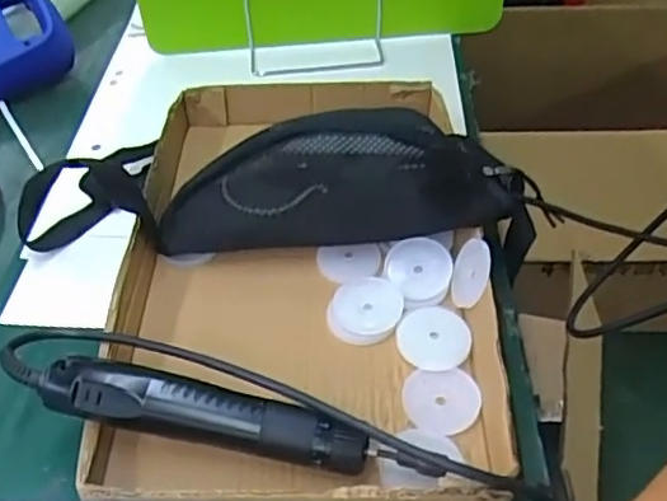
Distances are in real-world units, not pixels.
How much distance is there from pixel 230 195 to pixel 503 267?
0.234m

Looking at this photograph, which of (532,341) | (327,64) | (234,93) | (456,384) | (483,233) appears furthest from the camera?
(532,341)

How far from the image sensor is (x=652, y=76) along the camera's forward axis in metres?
1.356

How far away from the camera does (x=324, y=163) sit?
0.570 m

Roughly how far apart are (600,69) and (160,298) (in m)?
1.059

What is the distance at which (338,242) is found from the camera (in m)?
0.550

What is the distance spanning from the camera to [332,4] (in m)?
1.025

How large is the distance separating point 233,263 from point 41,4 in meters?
0.442

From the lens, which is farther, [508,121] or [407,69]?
[508,121]

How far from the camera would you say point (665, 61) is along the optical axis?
1348 millimetres

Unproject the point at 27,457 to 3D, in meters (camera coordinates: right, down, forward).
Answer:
(-0.197, 0.133, 0.454)

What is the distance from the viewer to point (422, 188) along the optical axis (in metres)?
0.531

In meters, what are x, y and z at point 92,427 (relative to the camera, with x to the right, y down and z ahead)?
(-0.147, 0.108, 0.431)

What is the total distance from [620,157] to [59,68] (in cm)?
78.7

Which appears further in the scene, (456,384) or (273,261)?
(273,261)

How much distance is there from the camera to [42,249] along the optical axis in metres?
0.577

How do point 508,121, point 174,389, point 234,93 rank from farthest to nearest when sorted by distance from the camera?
point 508,121 > point 234,93 > point 174,389

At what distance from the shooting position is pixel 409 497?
1.278 feet

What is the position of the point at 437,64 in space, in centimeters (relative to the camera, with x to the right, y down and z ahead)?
(11.7, -20.8, 79.1)

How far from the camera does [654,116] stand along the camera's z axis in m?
1.419

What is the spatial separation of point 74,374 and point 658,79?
1.284 m

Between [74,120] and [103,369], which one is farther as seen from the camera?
[74,120]

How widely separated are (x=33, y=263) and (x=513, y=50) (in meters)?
0.934
